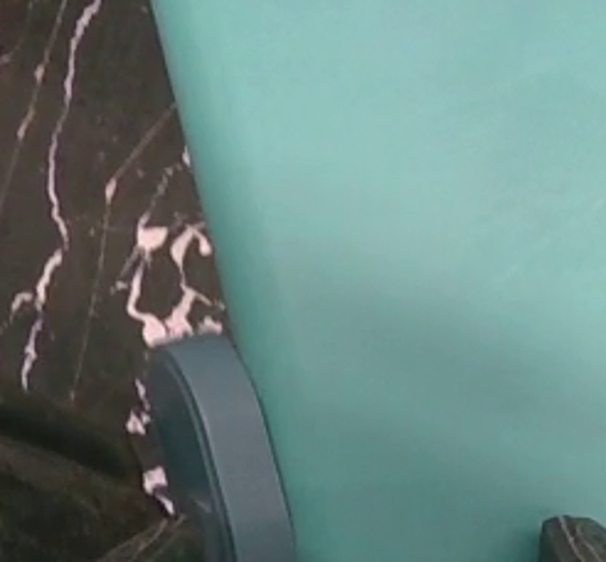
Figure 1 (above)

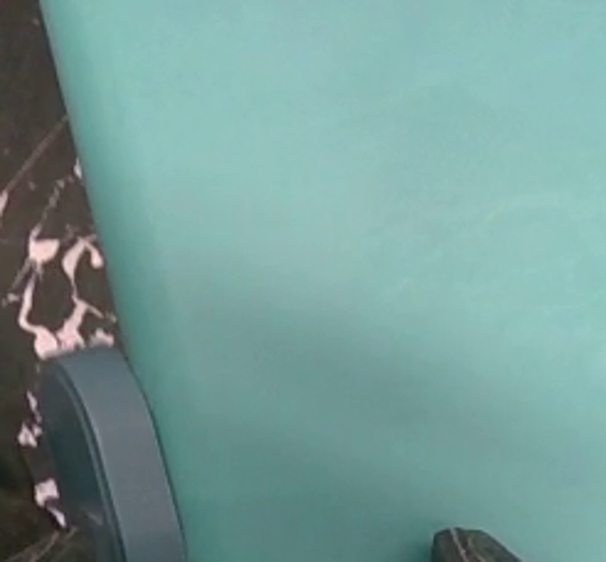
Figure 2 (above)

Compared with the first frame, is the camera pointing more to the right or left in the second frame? right
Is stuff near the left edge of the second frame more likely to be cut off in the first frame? no
